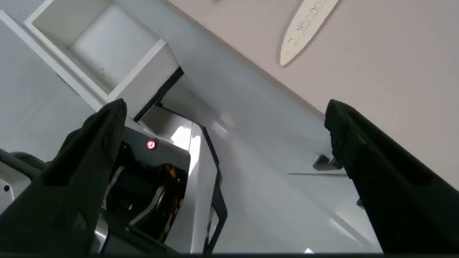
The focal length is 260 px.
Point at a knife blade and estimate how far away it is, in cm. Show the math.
Position in the image: (315, 14)
Opposite edges: (300, 5), (323, 20)
Apparent size = √((323 - 300)² + (20 - 5)²) = 27 px
Actual size ≈ 2.7 cm
Distance = focal length · actual size / apparent size = 260 · 2.7 / 27 = 26.0 cm
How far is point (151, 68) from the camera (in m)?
0.599
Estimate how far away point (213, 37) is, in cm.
26.5
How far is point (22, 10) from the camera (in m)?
1.216
